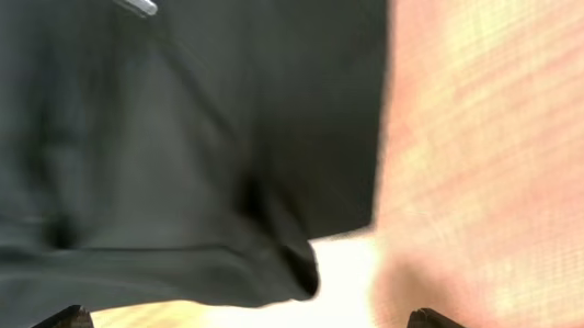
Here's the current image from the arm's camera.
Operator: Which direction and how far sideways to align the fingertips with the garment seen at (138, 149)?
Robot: Best guess: 0.065 metres left.
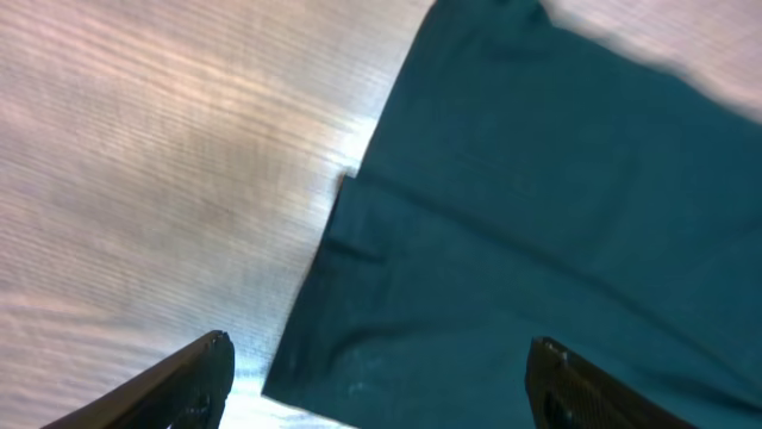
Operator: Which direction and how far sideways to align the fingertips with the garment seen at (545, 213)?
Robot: Best guess: 0.112 metres right.
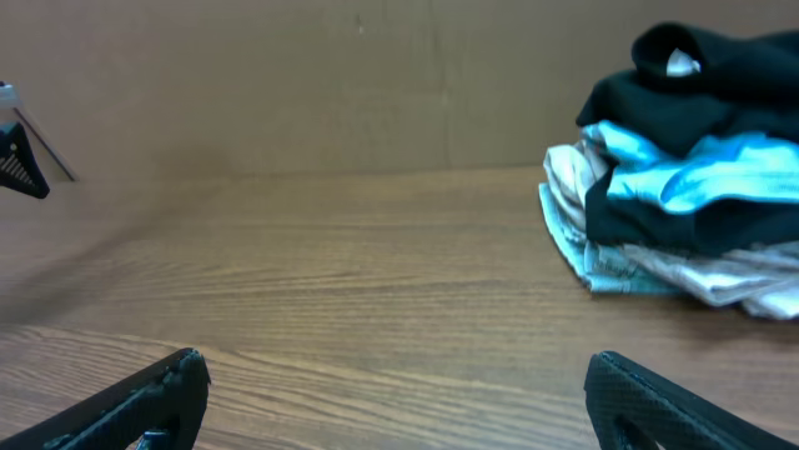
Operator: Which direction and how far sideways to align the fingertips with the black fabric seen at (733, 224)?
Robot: Best guess: 0.235 metres right.
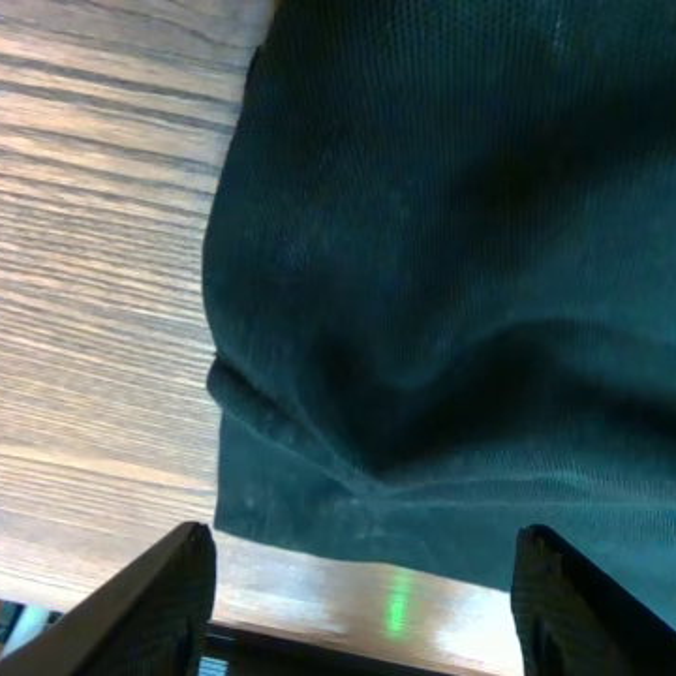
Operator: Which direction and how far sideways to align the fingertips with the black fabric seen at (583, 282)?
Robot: Best guess: 0.040 metres right.
